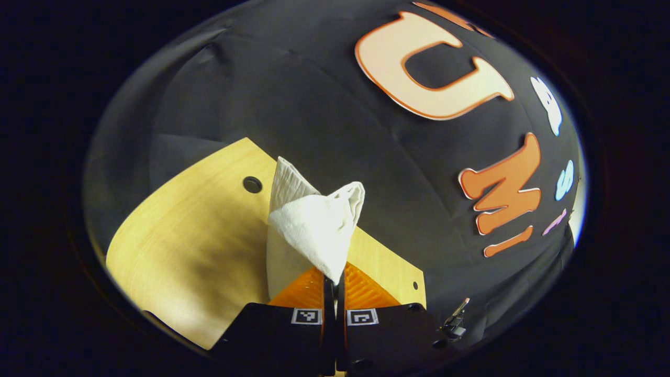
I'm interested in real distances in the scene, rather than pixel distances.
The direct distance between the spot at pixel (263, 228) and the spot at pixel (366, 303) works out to 30.8 centimeters.
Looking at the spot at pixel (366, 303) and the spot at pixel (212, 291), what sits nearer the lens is the spot at pixel (366, 303).
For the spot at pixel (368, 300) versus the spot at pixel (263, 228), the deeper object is the spot at pixel (263, 228).
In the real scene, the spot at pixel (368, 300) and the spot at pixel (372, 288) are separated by 1.4 centimeters, point to point.
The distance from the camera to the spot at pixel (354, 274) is 11.0 centimeters.
